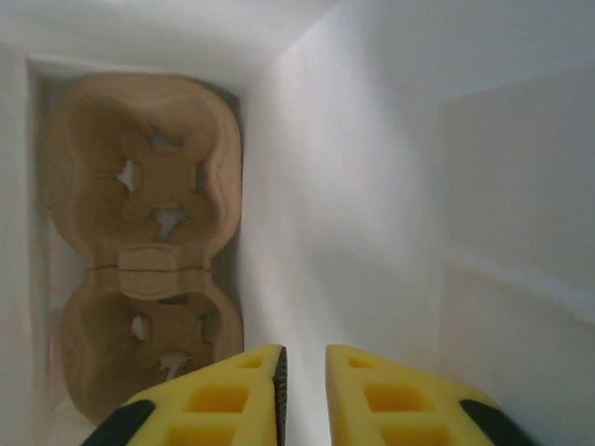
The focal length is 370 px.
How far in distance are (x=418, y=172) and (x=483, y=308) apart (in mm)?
31

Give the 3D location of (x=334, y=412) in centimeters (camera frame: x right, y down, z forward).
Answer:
(0.7, 3.8, 7.3)

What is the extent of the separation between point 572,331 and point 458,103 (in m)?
0.043

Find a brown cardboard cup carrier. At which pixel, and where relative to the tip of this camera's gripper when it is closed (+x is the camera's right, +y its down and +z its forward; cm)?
(140, 252), offset (-7.6, -2.3, 7.8)

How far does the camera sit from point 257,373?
2.86 inches

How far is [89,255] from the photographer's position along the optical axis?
0.169 m

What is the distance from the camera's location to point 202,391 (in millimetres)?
69

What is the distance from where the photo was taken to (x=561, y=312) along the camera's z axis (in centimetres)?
5.4

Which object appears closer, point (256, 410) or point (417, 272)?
point (256, 410)

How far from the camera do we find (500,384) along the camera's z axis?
6.3cm

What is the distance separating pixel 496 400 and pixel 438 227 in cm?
3.3

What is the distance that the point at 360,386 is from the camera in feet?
0.222

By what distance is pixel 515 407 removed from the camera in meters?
0.061

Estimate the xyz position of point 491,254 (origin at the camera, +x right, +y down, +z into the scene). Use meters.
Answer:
(0.034, 0.005, 0.065)

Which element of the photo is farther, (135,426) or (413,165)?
(413,165)

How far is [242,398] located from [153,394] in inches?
0.63

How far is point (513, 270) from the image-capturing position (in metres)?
0.061

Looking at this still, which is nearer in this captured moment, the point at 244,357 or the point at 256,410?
the point at 256,410
